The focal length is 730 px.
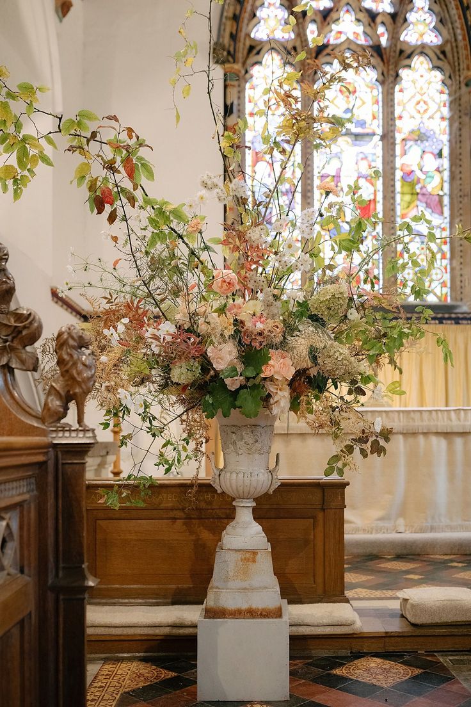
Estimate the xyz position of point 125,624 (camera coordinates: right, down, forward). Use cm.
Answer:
(-43, 105, 286)

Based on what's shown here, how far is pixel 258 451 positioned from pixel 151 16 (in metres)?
6.76

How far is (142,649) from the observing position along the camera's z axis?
2.88 meters

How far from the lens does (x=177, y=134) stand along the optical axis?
303 inches

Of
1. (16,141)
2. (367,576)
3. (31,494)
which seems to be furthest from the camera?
(367,576)

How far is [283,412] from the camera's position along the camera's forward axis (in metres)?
2.25

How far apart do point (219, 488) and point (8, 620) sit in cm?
127

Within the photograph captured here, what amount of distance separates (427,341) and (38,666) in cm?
735

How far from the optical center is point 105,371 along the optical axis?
7.76ft

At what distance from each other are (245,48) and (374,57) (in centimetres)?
161

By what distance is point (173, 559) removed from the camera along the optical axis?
10.2 ft

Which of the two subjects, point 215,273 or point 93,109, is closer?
point 215,273

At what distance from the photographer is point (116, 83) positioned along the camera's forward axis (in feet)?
25.2

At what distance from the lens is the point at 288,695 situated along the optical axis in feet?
7.84

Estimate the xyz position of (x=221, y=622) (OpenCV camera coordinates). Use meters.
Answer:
(-0.05, 0.87, 2.37)

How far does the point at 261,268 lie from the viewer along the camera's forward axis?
2.53 metres

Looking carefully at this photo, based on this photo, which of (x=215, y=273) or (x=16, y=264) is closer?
(x=215, y=273)

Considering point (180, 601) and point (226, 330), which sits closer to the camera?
point (226, 330)

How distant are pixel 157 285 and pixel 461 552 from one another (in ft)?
11.7

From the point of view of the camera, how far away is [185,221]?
2166mm

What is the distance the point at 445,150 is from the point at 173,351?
25.0 feet

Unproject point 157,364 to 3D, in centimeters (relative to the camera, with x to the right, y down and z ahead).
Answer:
(-25, 3, 232)

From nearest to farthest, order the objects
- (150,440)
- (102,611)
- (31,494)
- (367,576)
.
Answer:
(31,494)
(102,611)
(367,576)
(150,440)
